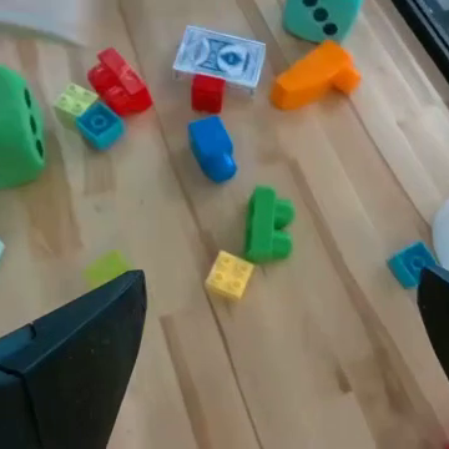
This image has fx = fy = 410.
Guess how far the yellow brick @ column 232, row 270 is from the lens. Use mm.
345 mm

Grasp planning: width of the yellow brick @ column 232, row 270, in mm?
31 mm

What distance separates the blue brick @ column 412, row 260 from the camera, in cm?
36.8 cm

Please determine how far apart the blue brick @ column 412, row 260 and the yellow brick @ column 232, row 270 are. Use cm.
16.3 cm

